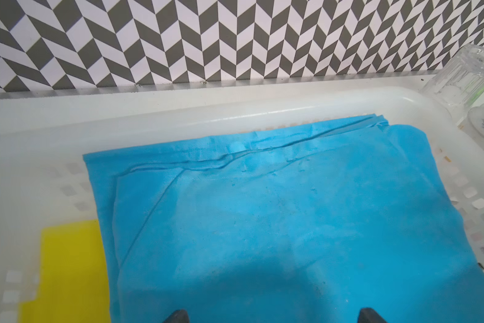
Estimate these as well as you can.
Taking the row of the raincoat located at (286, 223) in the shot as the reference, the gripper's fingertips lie below it.
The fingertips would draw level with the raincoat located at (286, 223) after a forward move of 2 inches.
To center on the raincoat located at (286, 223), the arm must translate right.
